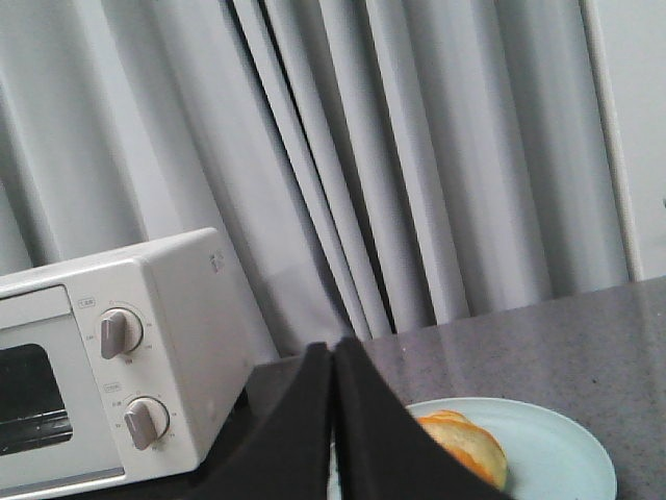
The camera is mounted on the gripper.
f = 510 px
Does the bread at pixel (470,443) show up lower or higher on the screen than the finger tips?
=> lower
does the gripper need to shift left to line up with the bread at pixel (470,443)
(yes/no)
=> no
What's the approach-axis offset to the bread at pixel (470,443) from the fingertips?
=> 165 millimetres
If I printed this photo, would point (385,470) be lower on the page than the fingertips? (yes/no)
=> yes
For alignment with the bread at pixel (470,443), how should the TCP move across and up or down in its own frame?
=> right by 89 millimetres, down by 170 millimetres
